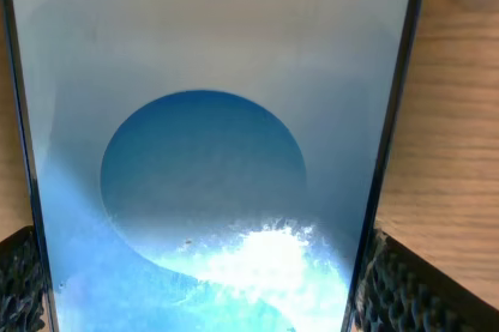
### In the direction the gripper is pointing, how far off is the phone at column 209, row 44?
0.3 in

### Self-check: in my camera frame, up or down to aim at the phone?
Up

